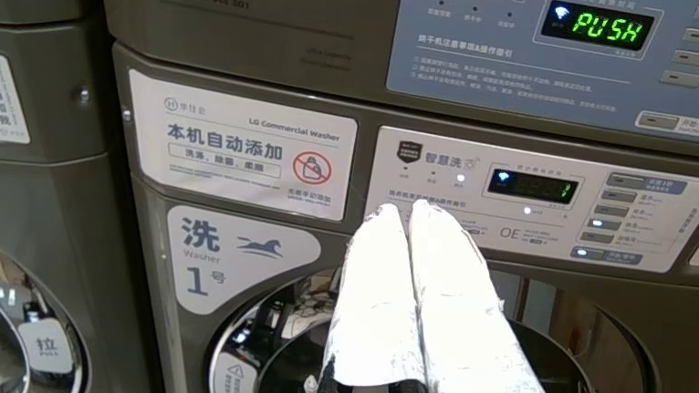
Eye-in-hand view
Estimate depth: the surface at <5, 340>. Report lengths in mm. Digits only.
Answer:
735
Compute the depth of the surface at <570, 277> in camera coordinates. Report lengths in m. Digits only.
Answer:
0.546
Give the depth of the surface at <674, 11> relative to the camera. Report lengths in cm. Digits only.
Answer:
39.3
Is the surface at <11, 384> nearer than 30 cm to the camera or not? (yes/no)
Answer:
No
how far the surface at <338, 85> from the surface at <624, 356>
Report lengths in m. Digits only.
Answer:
0.437
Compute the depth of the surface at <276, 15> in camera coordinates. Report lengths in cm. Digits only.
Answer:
43.0
